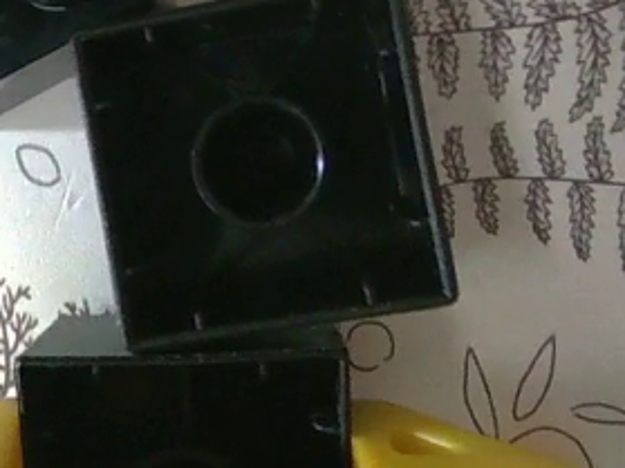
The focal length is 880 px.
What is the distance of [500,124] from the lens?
0.345ft

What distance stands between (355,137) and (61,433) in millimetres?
38

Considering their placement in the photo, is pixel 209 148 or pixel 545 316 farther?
pixel 545 316

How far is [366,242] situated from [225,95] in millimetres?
19

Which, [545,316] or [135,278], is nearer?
[135,278]

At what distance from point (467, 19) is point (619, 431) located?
1.98 inches

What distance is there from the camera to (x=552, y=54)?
104 mm

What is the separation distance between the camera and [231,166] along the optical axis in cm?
8.3

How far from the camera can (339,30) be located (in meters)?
0.081

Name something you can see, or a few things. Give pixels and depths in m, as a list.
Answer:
- upside-down brick (258, 155): 0.083 m

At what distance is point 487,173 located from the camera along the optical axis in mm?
106

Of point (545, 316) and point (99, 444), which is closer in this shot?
point (99, 444)

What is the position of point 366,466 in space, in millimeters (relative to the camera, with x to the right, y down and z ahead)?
(4, 20, 81)

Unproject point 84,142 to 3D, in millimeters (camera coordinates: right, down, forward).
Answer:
(-28, -11, 105)

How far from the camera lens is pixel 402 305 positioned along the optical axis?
0.084 metres

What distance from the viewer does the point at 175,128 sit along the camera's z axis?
0.082 metres

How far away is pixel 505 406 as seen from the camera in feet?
0.358

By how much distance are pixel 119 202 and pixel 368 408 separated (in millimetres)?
33
